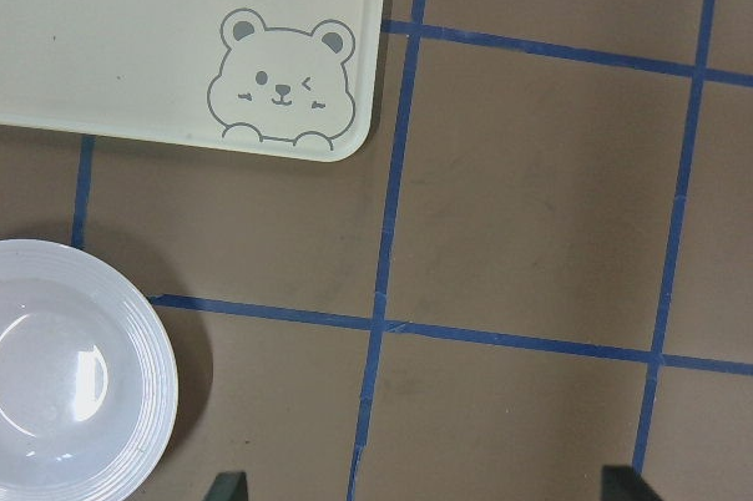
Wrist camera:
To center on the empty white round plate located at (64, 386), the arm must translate left.
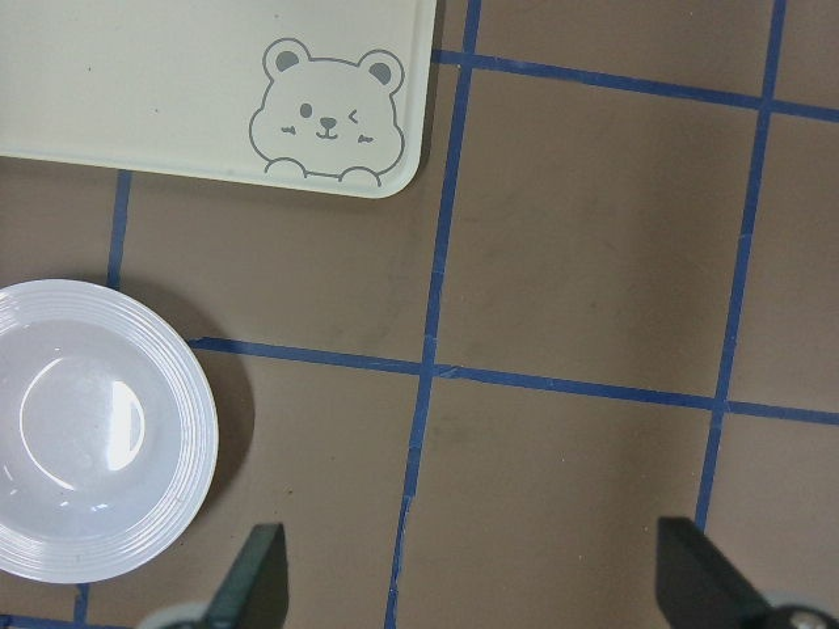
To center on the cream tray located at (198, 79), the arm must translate left.
